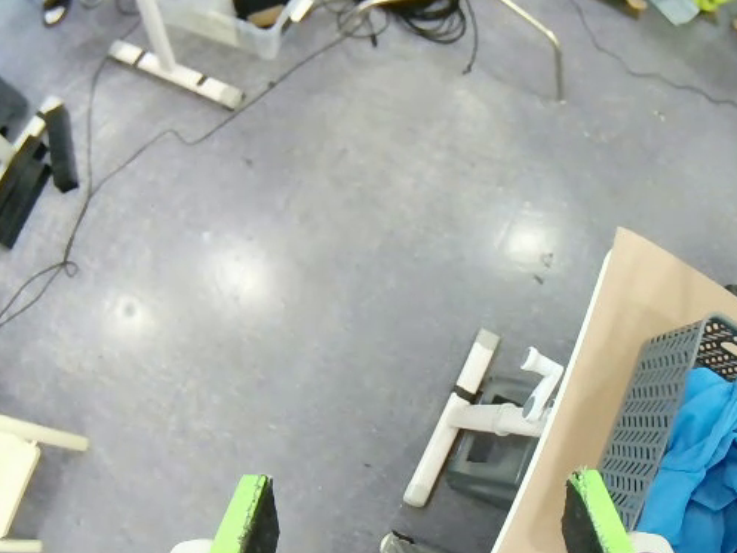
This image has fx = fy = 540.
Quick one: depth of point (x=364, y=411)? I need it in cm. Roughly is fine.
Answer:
~138cm.
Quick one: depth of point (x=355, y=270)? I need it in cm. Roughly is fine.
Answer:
~146cm.
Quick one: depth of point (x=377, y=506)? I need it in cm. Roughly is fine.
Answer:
~133cm.
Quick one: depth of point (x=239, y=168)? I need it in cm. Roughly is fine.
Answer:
~150cm.
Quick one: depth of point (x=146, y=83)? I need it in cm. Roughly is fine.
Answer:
~154cm.
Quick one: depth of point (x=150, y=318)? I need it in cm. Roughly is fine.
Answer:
~138cm.
